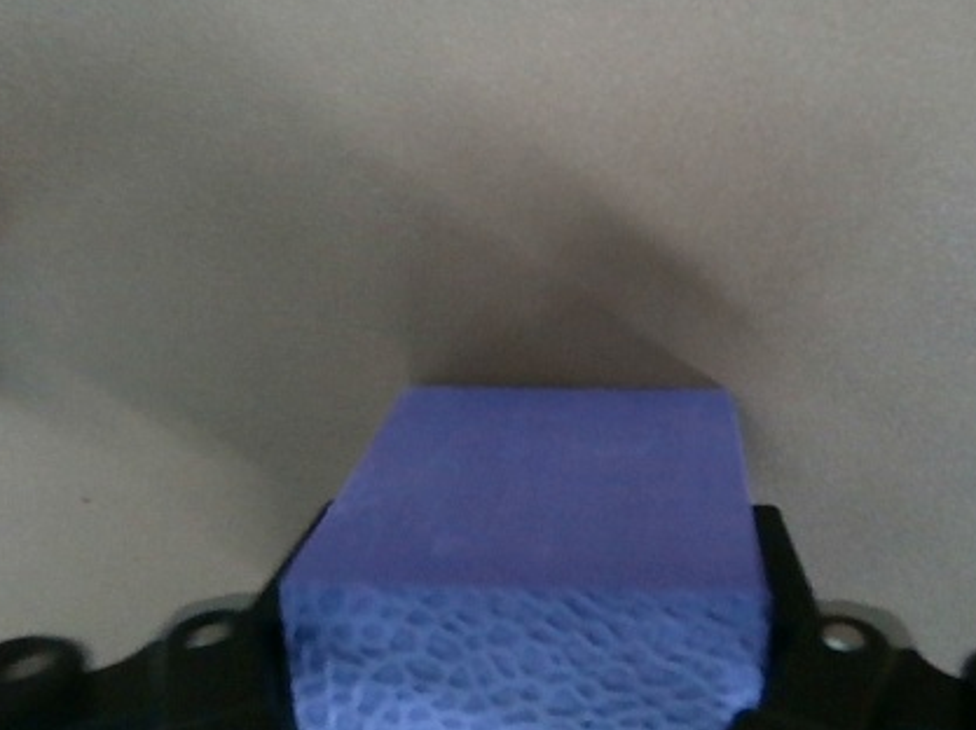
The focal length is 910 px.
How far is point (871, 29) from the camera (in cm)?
14.9
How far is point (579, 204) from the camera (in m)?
0.160
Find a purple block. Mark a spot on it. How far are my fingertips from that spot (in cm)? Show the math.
Where the fingertips would meet: at (549, 577), depth ≈ 16.4 cm
Purple block: at (523, 600), depth ≈ 11.5 cm
Ahead = object depth - fingertip depth = 11.5 - 16.4 = -4.9 cm
Right of the fingertips ≈ 0.0 cm
Down from the fingertips ≈ -1.6 cm
Distance = sqrt(ahead^2 + right^2 + down^2) = sqrt((-4.9)^2 + 0.0^2 + (-1.6)^2) = 5.2 cm
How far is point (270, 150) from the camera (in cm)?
16.2
